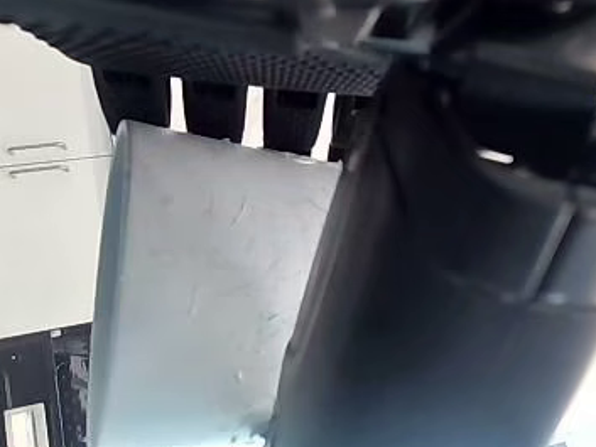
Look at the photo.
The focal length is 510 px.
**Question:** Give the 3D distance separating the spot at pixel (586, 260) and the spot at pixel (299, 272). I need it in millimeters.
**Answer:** 59 mm

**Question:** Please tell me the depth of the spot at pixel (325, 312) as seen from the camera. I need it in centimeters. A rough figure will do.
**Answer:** 7 cm

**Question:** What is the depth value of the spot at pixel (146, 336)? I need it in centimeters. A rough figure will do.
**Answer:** 10 cm

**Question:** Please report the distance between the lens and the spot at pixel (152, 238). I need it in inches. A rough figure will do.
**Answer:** 4 in

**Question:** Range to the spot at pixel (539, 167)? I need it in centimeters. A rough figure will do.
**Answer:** 6 cm

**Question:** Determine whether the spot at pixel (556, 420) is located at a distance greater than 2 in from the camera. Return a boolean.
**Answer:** True

